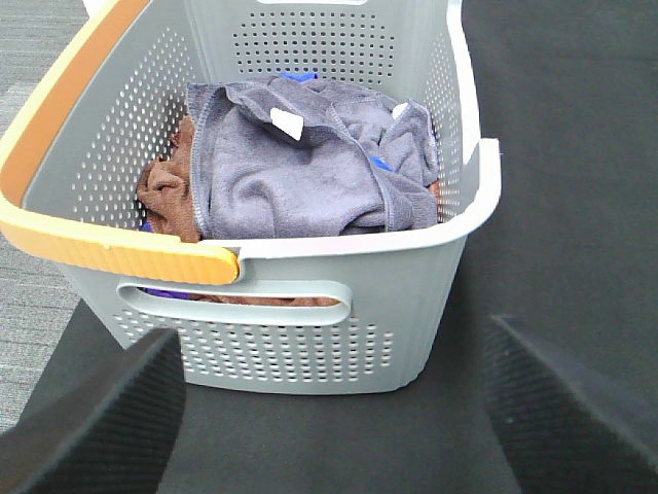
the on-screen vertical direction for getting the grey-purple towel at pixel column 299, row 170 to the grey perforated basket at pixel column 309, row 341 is down
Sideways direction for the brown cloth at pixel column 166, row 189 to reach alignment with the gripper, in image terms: right.
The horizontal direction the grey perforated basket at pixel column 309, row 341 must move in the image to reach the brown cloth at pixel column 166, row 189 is left.
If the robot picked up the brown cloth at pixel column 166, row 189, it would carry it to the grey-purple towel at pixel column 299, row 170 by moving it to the right in the frame.
